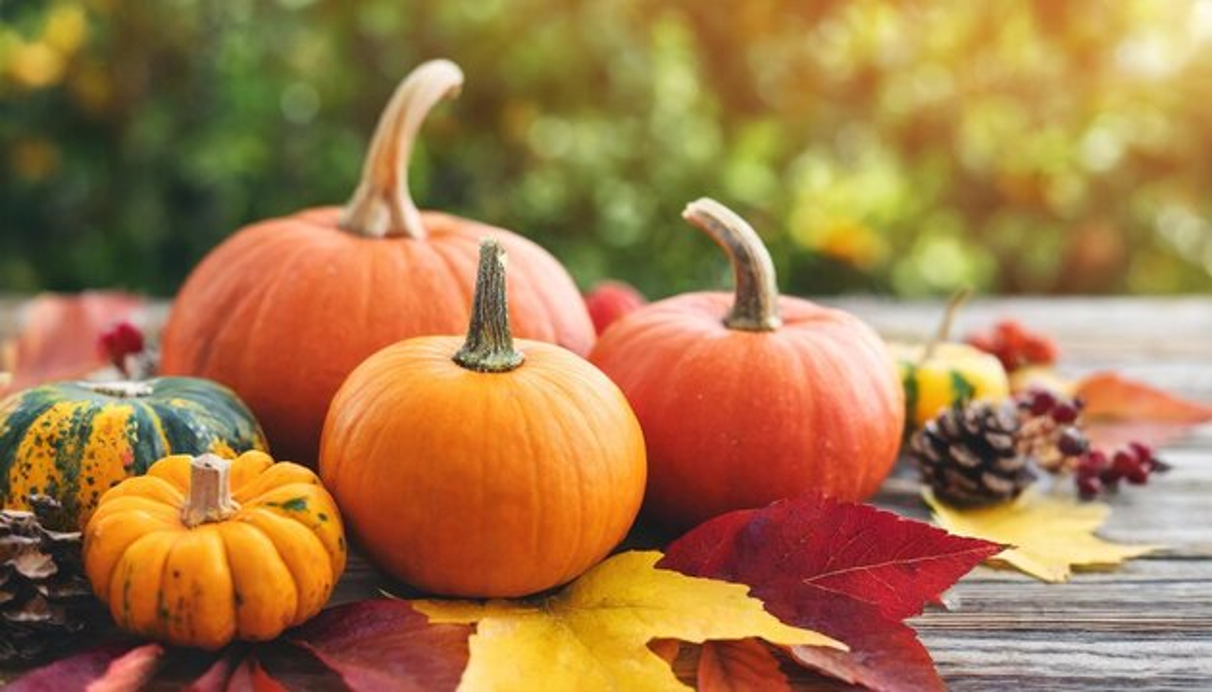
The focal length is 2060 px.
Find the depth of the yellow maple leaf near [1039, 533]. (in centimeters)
81.8 centimeters
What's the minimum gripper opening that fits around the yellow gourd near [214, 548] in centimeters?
8.6 centimeters
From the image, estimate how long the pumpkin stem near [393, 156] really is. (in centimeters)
7.8 centimeters
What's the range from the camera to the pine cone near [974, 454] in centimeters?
83.9 centimeters
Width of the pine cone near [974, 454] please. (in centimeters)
4.9 centimeters
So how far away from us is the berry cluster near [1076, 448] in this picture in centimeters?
86.7 centimeters
